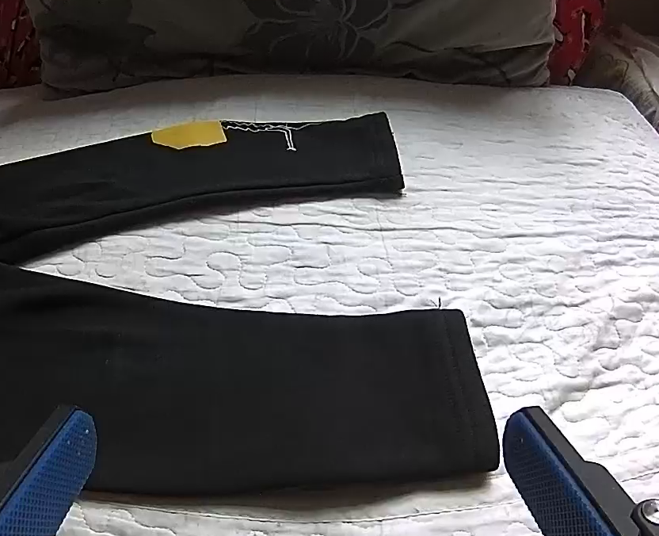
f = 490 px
Is the gap between the camera and pixel x=257, y=208 smaller than 46 cm? (yes/no)
yes
Estimate the camera's range to pixel x=606, y=28. No need to be exact.
approx. 76 cm
How far off is pixel x=314, y=488 from whoever took this picture? No need to be exact.
approx. 22 cm
